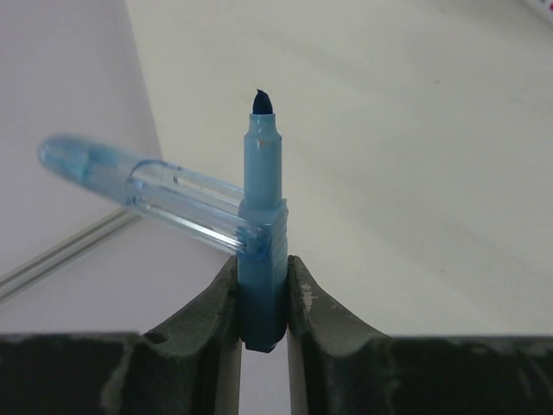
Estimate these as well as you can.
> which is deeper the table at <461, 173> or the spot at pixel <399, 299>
the spot at pixel <399, 299>
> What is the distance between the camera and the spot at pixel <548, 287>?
26.3cm
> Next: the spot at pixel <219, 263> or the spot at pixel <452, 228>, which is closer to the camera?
the spot at pixel <452, 228>
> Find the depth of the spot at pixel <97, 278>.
65.9cm
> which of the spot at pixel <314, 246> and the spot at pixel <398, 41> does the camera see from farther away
the spot at pixel <314, 246>
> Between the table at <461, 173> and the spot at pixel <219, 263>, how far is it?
50.8cm
